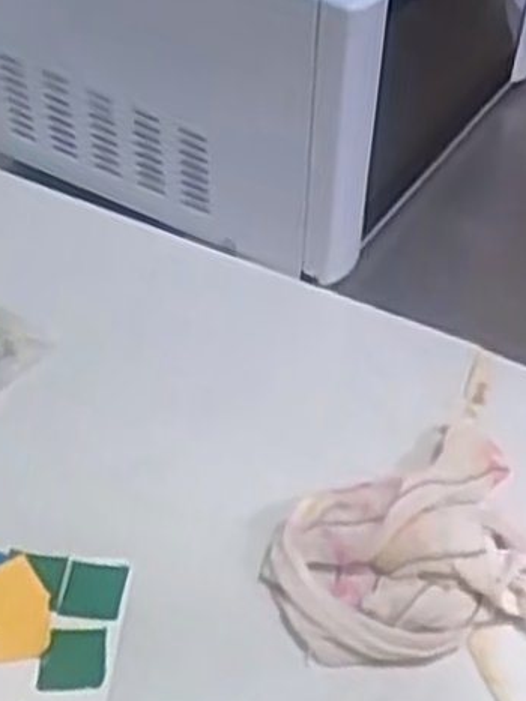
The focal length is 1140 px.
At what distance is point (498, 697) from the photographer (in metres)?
0.661

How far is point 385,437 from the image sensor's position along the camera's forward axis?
0.785 m

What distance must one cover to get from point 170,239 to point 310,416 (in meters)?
0.217

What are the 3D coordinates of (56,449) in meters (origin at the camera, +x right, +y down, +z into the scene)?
(-0.137, 0.066, 0.767)

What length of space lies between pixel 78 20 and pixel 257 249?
0.703 feet

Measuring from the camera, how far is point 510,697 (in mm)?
663

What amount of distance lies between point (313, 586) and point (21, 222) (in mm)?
389

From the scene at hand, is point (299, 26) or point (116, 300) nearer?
point (299, 26)

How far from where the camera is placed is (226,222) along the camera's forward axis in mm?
896

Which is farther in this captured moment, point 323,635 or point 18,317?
point 18,317

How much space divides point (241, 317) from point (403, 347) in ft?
0.392

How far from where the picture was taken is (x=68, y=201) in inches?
36.67

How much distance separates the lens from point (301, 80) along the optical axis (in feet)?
2.503

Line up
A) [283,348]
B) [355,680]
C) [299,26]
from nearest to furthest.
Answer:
[355,680], [299,26], [283,348]

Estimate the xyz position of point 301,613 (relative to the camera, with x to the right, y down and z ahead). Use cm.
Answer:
(2.3, 15.6, 67.3)

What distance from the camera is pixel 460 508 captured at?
69.1cm

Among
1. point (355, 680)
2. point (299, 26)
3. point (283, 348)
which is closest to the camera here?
point (355, 680)

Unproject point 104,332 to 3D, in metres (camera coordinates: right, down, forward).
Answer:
(-0.112, -0.013, 0.819)

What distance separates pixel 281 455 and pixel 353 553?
114 millimetres

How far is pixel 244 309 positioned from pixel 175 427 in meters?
0.106

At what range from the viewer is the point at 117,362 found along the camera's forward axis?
80.6cm

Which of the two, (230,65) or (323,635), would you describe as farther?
(230,65)

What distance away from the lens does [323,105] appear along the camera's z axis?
0.777 meters
